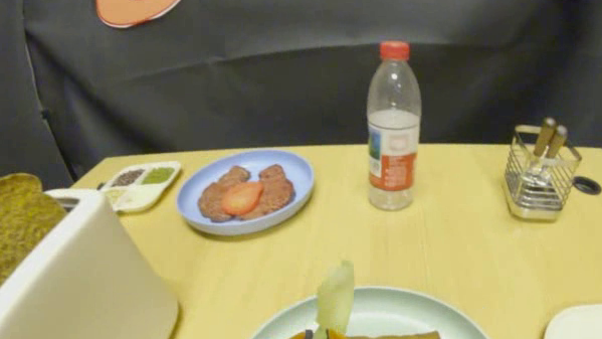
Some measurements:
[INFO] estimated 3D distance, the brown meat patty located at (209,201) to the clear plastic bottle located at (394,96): 29.3 centimeters
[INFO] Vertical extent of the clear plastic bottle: 23.1 centimeters
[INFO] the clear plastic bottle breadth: 5.9 centimeters
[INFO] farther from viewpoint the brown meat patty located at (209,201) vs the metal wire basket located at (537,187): the brown meat patty
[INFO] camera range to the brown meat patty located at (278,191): 44.7 centimeters
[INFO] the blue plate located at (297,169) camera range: 49.7 centimeters
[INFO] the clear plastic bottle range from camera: 33.3 centimeters
